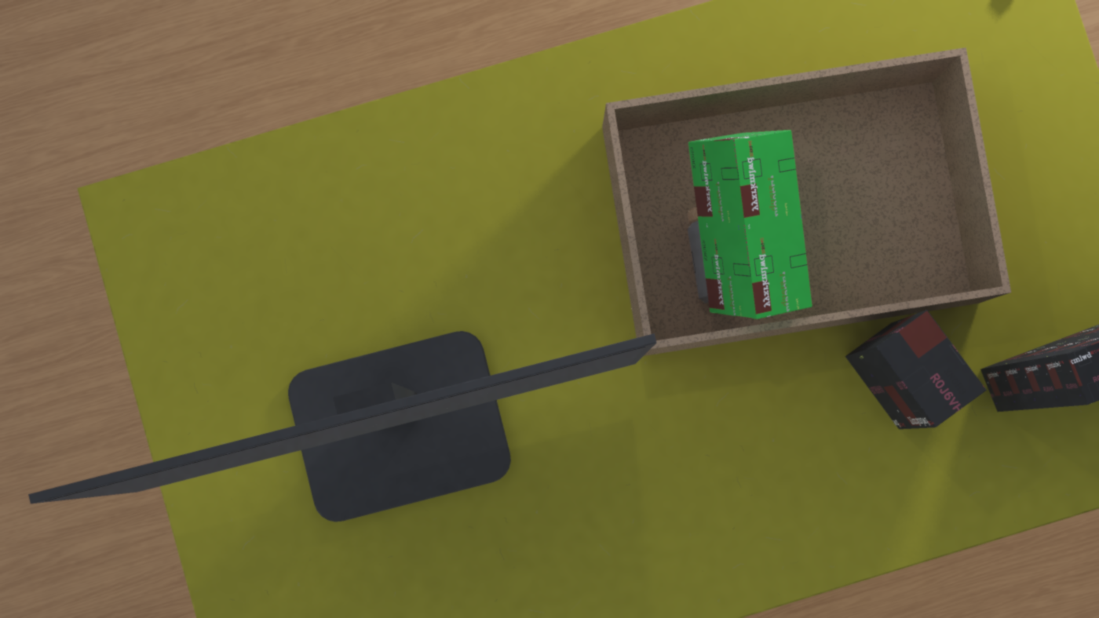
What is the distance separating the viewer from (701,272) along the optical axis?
1.65 meters

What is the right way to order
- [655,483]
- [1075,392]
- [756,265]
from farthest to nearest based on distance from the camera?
[655,483], [756,265], [1075,392]

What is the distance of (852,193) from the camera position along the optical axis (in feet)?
5.61

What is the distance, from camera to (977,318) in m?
1.70

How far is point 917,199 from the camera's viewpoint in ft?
5.61

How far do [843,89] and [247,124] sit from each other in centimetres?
106.4

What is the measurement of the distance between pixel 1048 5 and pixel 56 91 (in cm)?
148.9

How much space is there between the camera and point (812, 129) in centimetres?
171.7

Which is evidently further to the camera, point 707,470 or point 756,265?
point 707,470

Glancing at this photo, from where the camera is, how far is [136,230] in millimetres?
1711

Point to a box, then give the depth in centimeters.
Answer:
(750, 223), 152.5 centimeters

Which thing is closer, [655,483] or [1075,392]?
[1075,392]

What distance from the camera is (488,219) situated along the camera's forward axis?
1712 mm

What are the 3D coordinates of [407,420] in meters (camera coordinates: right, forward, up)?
(-0.137, 1.487, -0.108)

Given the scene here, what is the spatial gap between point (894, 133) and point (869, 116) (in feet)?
0.11

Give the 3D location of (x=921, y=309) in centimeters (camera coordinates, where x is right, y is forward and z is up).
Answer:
(39.6, 164.0, 0.0)

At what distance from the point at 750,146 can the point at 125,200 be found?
699 mm

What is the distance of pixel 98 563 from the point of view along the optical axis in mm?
2337
